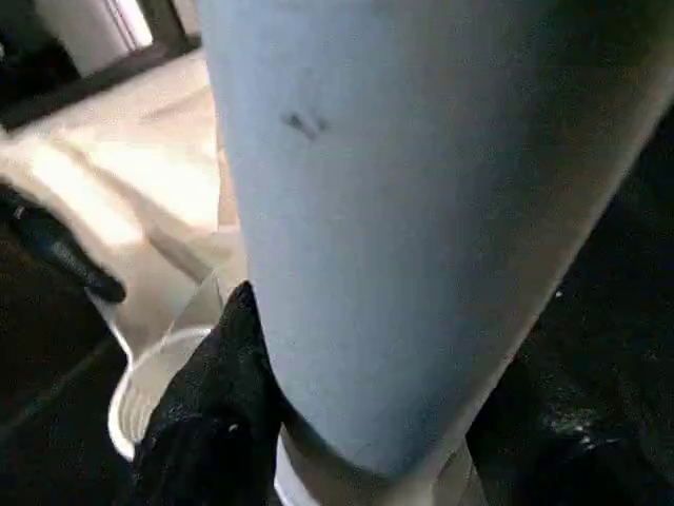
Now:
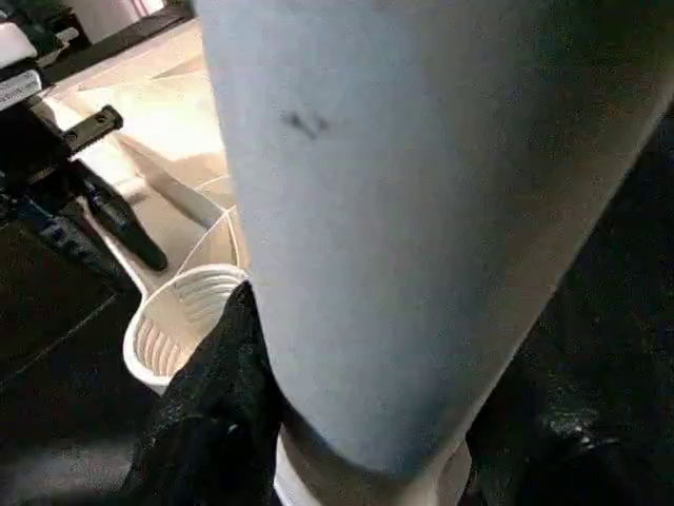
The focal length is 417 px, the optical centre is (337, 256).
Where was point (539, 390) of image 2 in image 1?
on the gripper
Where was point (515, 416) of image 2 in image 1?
on the gripper
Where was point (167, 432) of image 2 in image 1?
on the gripper
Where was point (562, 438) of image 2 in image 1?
on the gripper
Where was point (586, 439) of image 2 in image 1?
on the gripper
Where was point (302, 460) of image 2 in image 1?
on the gripper
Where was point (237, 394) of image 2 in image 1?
on the gripper
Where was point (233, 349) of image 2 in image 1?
on the gripper
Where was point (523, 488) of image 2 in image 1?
on the gripper
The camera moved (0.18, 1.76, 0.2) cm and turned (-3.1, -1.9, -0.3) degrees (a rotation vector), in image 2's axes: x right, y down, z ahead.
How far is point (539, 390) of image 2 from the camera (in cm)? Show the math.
Same point in image 1: it moves with the camera, so can't triangulate
Depth ≈ 7.3 cm
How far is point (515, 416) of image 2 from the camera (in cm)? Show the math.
Same point in image 1: it moves with the camera, so can't triangulate
Depth ≈ 7.3 cm
